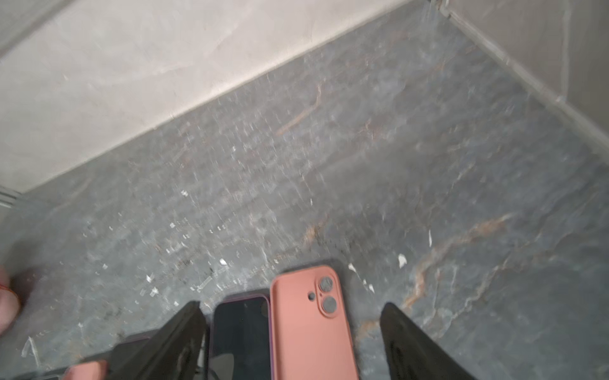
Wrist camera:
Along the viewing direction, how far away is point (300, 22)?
Point (300, 22) sits 15.3 inches from the camera.

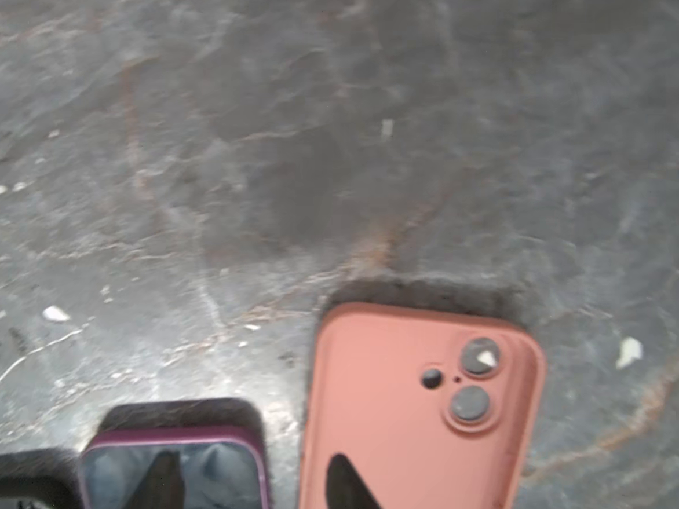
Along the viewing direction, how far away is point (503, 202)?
Point (503, 202) sits 5.8 inches from the camera.

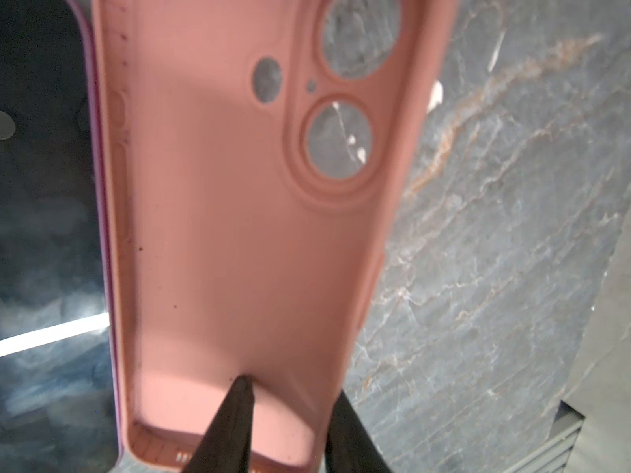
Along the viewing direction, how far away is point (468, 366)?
Point (468, 366) sits 7.7 inches from the camera.

